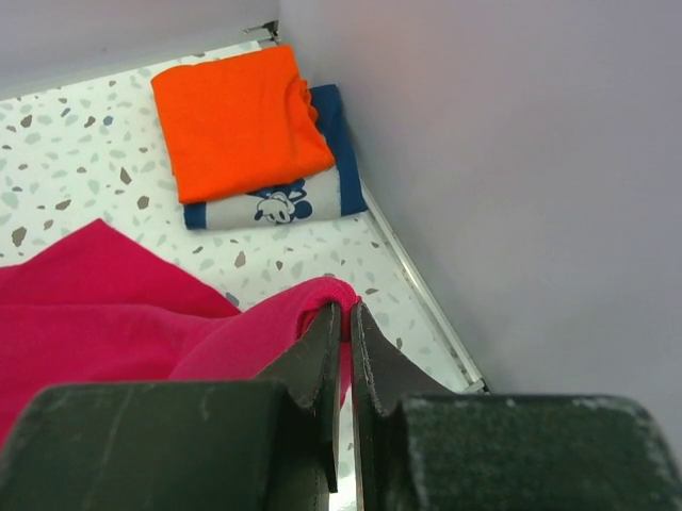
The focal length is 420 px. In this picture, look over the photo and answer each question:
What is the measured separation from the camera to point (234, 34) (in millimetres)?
672

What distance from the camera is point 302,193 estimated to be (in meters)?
0.546

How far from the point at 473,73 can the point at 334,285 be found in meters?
0.333

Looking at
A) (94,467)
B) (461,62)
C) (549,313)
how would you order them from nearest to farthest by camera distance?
(94,467) < (461,62) < (549,313)

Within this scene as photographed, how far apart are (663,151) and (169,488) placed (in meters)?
0.352

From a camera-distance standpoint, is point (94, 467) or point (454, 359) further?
point (454, 359)

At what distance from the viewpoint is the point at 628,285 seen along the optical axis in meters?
0.343

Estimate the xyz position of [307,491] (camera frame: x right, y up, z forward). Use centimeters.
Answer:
(-0.6, -3.3, 6.0)

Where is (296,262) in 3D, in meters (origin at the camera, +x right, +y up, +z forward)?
(-0.068, -0.001, 0.544)

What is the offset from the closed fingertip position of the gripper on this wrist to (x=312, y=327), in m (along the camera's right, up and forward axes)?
(-0.009, 0.000, -0.033)

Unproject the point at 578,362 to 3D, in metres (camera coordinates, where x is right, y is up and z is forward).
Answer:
(0.232, -0.102, 0.422)

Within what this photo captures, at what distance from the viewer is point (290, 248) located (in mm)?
549

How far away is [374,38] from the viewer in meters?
0.500

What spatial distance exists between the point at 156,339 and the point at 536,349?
41.1 cm

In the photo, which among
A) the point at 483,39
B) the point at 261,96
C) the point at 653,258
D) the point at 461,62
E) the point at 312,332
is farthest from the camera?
the point at 261,96

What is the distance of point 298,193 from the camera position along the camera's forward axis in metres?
0.545

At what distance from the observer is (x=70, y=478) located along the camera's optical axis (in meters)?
0.029

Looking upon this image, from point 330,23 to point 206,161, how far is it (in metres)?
0.258

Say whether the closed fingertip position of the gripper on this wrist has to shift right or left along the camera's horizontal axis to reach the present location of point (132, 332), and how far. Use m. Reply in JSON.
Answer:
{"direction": "left", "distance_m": 0.225}

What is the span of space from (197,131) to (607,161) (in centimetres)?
44.4

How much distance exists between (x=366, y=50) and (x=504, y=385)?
1.521 feet

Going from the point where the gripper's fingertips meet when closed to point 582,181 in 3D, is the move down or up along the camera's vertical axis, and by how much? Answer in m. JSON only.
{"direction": "up", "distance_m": 0.084}

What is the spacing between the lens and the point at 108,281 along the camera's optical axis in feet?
1.565

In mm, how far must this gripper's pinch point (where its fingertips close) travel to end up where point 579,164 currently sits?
284

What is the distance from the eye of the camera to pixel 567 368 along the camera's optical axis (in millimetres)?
439

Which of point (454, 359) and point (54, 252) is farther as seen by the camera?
point (454, 359)

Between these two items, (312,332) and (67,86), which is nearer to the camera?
(312,332)
